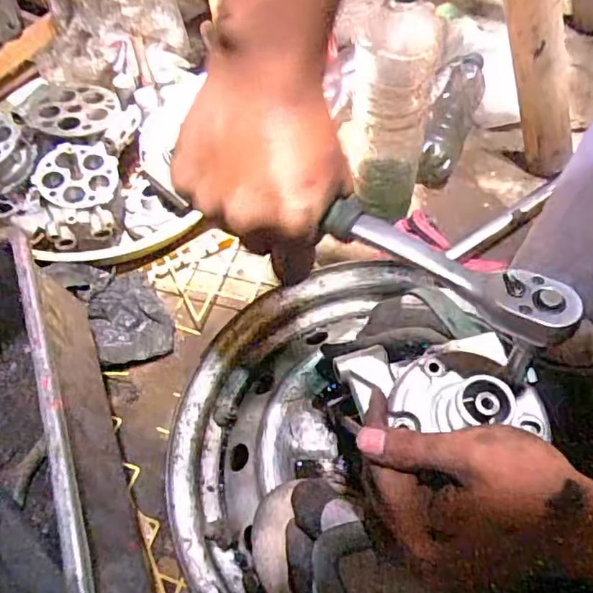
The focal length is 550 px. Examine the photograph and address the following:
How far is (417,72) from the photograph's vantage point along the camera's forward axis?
1.762ft

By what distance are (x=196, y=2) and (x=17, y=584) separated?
74.7 cm

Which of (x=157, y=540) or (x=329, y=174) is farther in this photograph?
(x=157, y=540)

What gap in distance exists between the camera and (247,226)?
28.1cm

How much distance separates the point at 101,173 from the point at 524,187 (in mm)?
561

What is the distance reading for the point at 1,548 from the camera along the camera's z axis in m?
0.490

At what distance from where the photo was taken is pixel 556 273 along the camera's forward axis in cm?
40.8

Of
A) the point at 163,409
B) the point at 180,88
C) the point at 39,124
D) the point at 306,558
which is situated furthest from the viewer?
the point at 180,88

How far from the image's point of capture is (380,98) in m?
0.555

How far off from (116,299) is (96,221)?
0.094 metres

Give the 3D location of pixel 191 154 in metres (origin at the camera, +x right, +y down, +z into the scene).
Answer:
(-0.055, -0.074, 0.289)

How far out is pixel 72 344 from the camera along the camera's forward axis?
1.669 feet

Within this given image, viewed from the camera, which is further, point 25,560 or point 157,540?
point 157,540

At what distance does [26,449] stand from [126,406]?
0.109 meters

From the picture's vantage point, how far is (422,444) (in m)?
0.279

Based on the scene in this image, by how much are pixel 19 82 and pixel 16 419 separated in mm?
511

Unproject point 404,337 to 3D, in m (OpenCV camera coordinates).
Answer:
(0.080, 0.030, 0.409)

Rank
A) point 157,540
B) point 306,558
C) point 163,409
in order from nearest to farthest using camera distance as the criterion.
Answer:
point 306,558 < point 157,540 < point 163,409

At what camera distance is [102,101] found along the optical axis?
28.10 inches

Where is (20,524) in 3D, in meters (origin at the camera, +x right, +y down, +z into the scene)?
(-0.247, 0.204, 0.496)

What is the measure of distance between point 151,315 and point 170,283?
5.5cm

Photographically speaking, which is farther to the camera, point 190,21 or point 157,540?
point 190,21

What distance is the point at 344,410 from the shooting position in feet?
1.559
